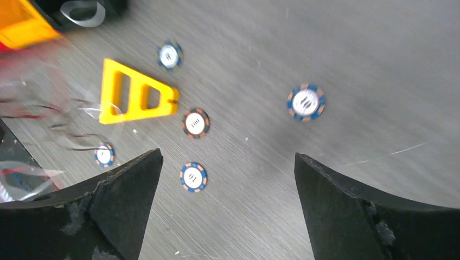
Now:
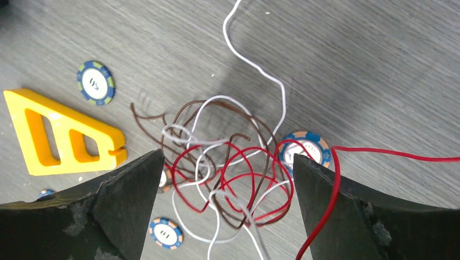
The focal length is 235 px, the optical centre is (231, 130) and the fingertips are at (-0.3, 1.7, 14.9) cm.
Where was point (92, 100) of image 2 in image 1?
[163, 67]
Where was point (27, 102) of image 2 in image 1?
[119, 66]
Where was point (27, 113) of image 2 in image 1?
[115, 74]
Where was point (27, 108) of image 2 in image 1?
[118, 70]
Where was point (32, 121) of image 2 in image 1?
[116, 80]
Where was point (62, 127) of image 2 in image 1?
[138, 82]
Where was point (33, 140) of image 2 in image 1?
[112, 94]
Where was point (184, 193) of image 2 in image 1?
[215, 138]
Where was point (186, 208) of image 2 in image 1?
[214, 152]
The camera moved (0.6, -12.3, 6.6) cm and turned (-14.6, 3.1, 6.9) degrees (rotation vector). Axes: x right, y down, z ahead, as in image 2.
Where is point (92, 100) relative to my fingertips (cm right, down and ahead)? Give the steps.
In image 1: (163, 67)
Lens distortion: small
Without the rotation = (163, 67) rotated by (14.6, -3.1, -6.9) degrees = (129, 6)
Parallax in y = 6 - 100 = -94 px
Pixels from centre = 6 - 130 = -124 px
Depth = (focal length * move down - pixels from centre * move ahead) / parallax = (235 * (-12.3) - (-124) * 6.6) / (-94) = (-2890.5 - (-818.4)) / (-94) = -2072.1 / (-94) = 22.0 cm
Right of the camera = (x - centre x) * depth / focal length = (92 - 231) * 22.0 / 235 = -13.0 cm
Down from the camera = (y - centre y) * depth / focal length = (100 - 130) * 22.0 / 235 = -2.8 cm
From the fingertips = (right, down, depth) - fingertips = (-13.0, -2.8, 22.0) - (-0.3, 1.7, 14.9) = (-12.7, -4.5, 7.1) cm
Between the fingers? no
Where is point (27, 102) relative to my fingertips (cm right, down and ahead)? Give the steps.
In image 1: (119, 66)
Lens distortion: small
Without the rotation = (119, 66) rotated by (14.6, -3.1, -6.9) degrees = (78, 10)
Parallax in y = 10 - 102 = -92 px
Pixels from centre = 10 - 130 = -120 px
Depth = (focal length * move down - pixels from centre * move ahead) / parallax = (235 * (-12.3) - (-120) * 6.6) / (-92) = (-2890.5 - (-792)) / (-92) = -2098.5 / (-92) = 22.8 cm
Right of the camera ≈ -20.0 cm
Down from the camera ≈ -2.8 cm
From the fingertips = (right, down, depth) - fingertips = (-20.0, -2.8, 22.8) - (-0.3, 1.7, 14.9) = (-19.7, -4.5, 7.9) cm
Between the fingers? no
